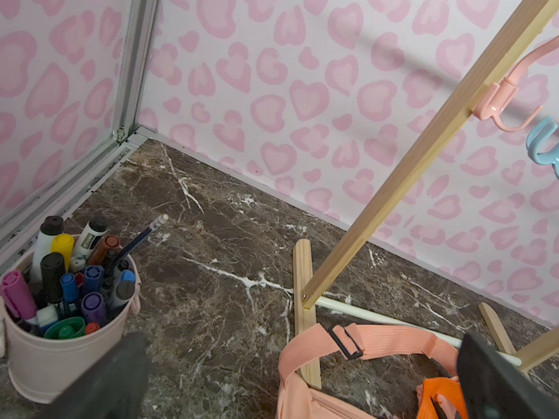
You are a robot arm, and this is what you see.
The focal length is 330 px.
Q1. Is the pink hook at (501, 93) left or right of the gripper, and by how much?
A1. 18.0 centimeters right

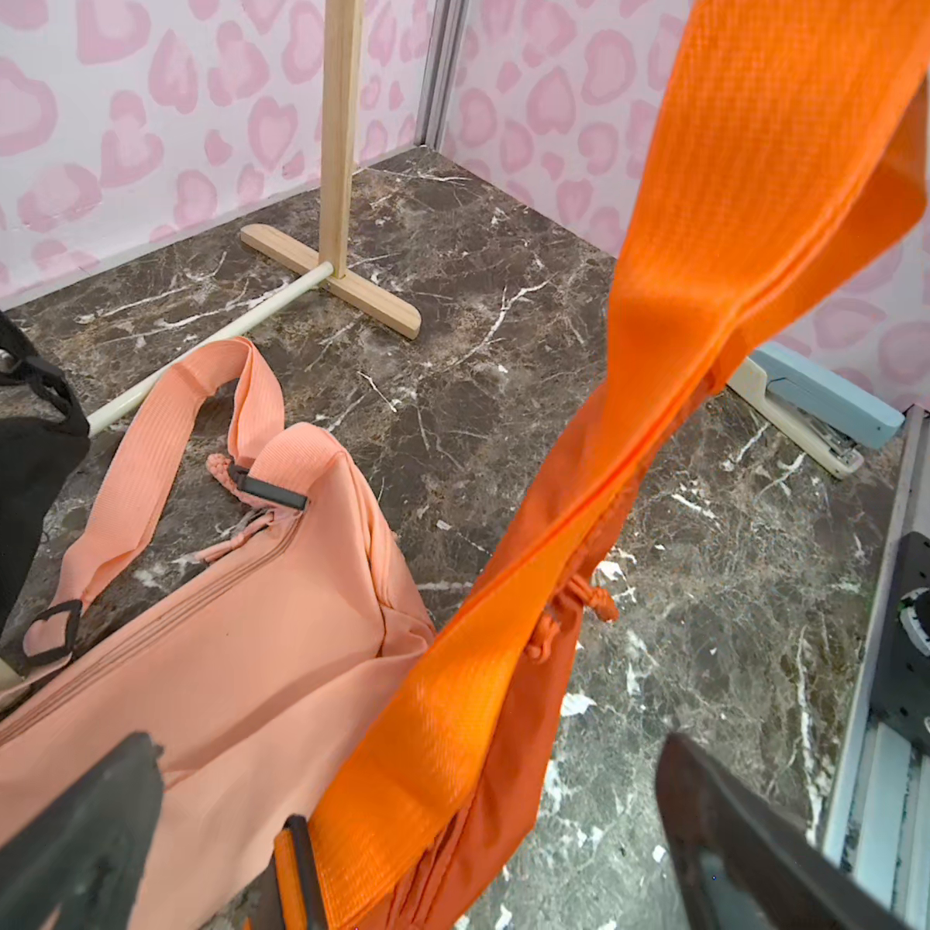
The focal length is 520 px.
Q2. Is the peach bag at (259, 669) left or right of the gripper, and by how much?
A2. 8.5 centimeters left

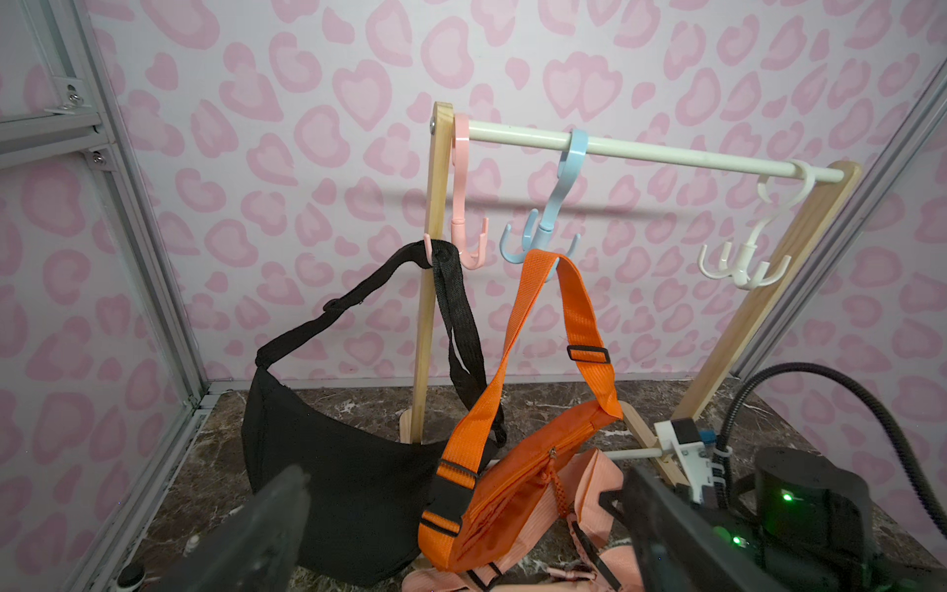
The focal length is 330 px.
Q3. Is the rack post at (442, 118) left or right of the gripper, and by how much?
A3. 1.5 centimeters left

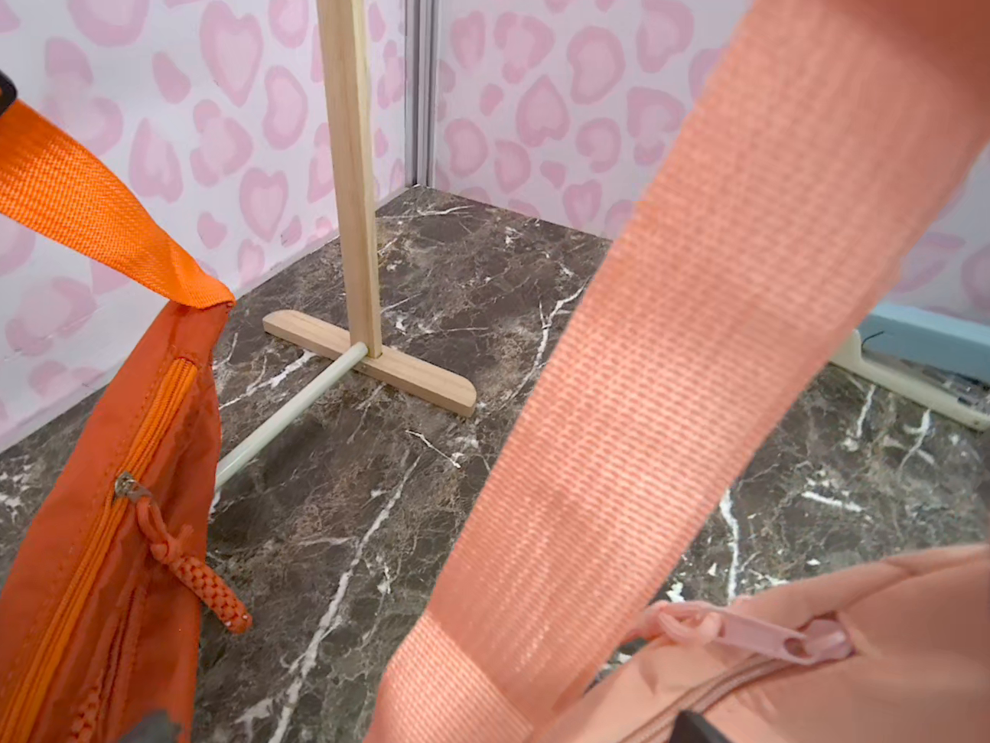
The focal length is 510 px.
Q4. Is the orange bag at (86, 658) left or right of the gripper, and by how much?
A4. 14.3 centimeters left

